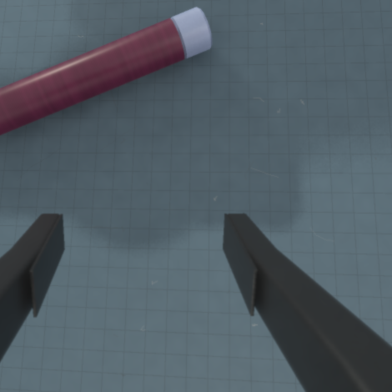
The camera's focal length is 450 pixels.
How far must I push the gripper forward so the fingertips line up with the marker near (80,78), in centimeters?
Around 6.4 centimeters to go.
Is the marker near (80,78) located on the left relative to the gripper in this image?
Yes
